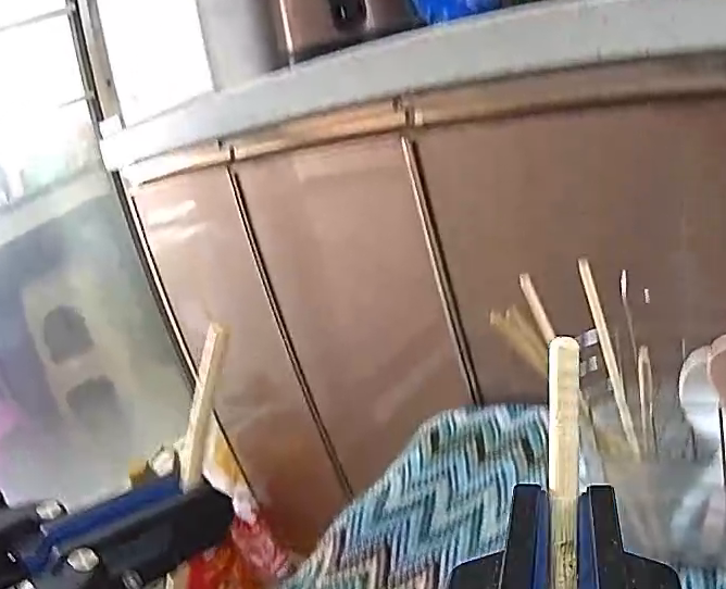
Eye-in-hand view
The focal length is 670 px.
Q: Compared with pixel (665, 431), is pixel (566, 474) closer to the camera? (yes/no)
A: yes
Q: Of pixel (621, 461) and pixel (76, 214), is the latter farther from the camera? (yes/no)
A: yes
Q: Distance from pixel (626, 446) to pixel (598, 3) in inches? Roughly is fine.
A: Roughly 11in in a straight line.
